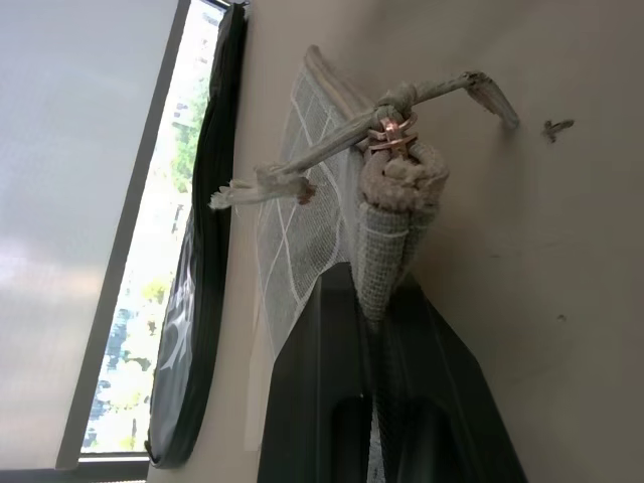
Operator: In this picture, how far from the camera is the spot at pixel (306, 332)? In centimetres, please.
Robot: 7 cm
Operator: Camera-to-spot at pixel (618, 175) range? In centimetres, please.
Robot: 9 cm
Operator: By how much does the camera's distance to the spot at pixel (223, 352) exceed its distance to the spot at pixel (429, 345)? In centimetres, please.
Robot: 29 cm
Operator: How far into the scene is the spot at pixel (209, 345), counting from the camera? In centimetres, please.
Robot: 37 cm
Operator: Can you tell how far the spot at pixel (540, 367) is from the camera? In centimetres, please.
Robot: 9 cm
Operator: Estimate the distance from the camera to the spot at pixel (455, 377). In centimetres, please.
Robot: 6 cm
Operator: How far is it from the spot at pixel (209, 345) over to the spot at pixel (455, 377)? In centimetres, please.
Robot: 34 cm
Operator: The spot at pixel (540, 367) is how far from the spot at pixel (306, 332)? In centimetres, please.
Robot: 6 cm
